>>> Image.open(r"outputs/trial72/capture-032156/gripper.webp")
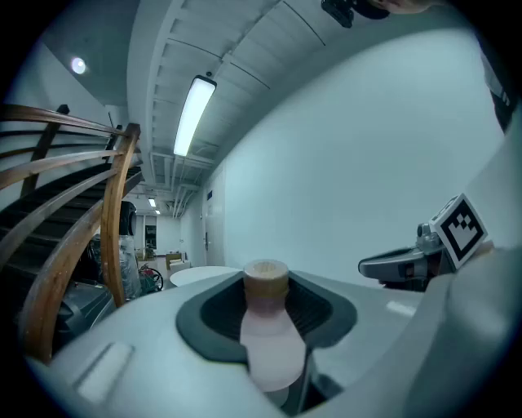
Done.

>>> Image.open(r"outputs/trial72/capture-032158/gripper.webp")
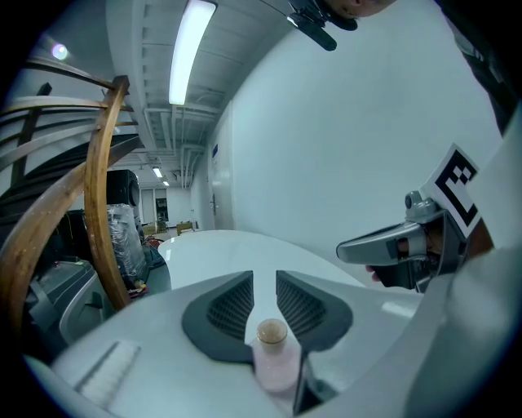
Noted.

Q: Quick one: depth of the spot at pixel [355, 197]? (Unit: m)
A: I'd estimate 0.35 m.
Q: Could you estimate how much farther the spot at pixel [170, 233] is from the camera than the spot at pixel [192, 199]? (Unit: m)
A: The gap is 0.63 m.
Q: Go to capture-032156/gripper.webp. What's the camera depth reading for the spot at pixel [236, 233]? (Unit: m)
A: Maybe 1.21 m.
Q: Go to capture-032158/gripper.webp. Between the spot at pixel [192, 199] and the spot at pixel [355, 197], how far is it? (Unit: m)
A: I get 4.11 m.
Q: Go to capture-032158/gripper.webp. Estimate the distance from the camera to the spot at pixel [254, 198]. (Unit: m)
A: The spot at pixel [254, 198] sits about 0.84 m away.
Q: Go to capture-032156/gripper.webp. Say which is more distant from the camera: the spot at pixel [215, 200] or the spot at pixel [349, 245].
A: The spot at pixel [215, 200], by depth.
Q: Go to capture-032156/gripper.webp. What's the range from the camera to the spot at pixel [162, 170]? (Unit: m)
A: About 2.21 m.
